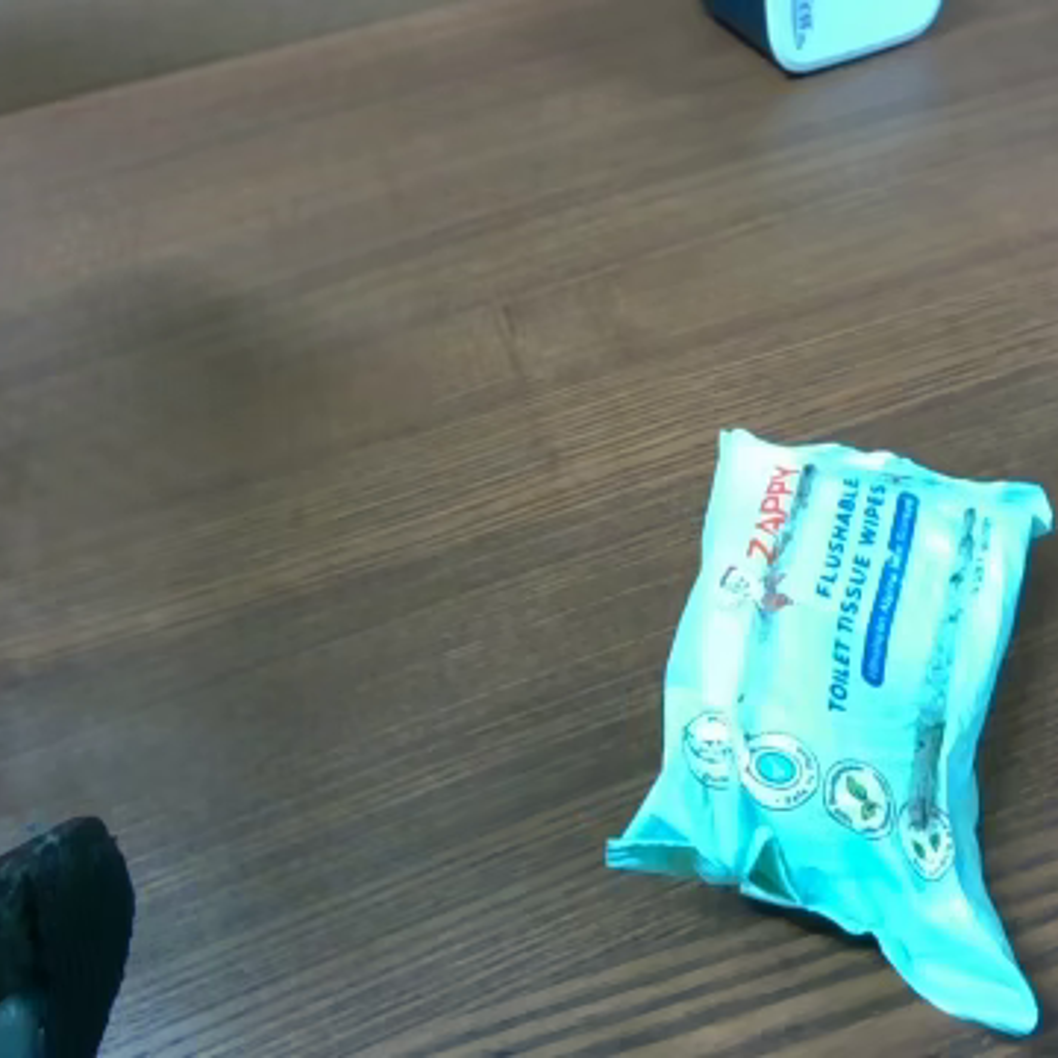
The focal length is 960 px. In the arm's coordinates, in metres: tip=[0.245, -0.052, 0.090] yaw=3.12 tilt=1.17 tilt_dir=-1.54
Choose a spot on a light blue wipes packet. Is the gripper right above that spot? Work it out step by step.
Light blue wipes packet: pixel (844, 627)
Spot straight below the gripper: below the image
Error right in the image ≈ 0.036 m
Error up in the image ≈ 0.074 m
Image right, in the arm's axes = (cos(yaw), sin(yaw)) = (cos(3.12), sin(3.12)) = (-1.000, 0.022)
Image up, in the arm's axes = (-sin(yaw), cos(yaw)) = (-0.022, -1.000)
Move = error right × image right + error up × image up = 0.036 × (-1.000, 0.022) + 0.074 × (-0.022, -1.000) = (-0.038, -0.073) m
Goal = tip + move = (0.245, -0.052) + (-0.038, -0.073) = (0.207, -0.125) m
Length of the move = √((-0.038)² + (-0.073)²) = 0.082 m
Lined up (within 0.02 m)? 0.082 ≥ 0.02, so no
